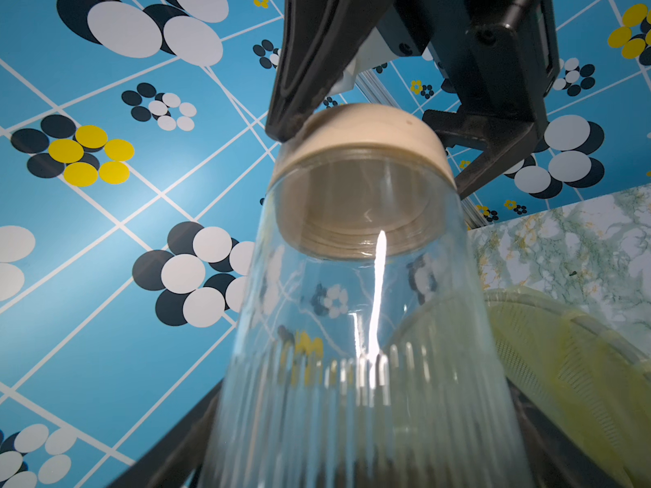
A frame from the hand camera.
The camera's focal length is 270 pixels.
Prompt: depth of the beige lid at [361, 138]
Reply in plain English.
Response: Measured from the camera, the beige lid at [361, 138] is 8.4 centimeters away.

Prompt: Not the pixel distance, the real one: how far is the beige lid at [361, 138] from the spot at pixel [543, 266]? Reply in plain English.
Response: The real-world distance between the beige lid at [361, 138] and the spot at pixel [543, 266] is approximately 61.9 centimeters.

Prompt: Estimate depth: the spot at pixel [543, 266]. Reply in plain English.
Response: The range from the camera to the spot at pixel [543, 266] is 51.4 centimeters.

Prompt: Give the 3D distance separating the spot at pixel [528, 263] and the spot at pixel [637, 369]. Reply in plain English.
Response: distance from the spot at pixel [528, 263] to the spot at pixel [637, 369] is roughly 49.9 centimeters

